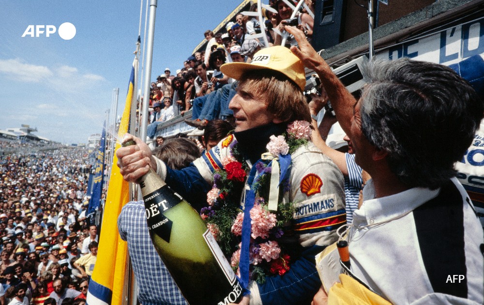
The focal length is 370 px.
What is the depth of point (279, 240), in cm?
105.2
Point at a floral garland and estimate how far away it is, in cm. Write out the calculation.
Position in the image: (260, 213)
Edge pixels: (239, 274), (273, 135)
Size in pixels = sqrt((273 - 239)^2 + (274 - 135)^2) = 143 px
True size ≈ 42.7 cm
Distance from the camera = focal length * true size / size in pixels = 370 * 42.7 / 143 = 110.5 cm
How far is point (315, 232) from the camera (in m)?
0.982
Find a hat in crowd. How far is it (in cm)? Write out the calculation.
Position in the image: (270, 63)
Edge pixels: (222, 65), (303, 65)
Size in pixels = 303 - 222 = 81 px
True size ≈ 26.2 cm
Distance from the camera = focal length * true size / size in pixels = 370 * 26.2 / 81 = 119.7 cm
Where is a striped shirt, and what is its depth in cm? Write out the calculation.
Position in the image: (352, 186)
Edge pixels: (350, 224), (353, 154)
Size in pixels = sqrt((353 - 350)^2 + (224 - 154)^2) = 70 px
True size ≈ 25.4 cm
Distance from the camera = focal length * true size / size in pixels = 370 * 25.4 / 70 = 134.3 cm
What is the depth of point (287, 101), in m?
1.171
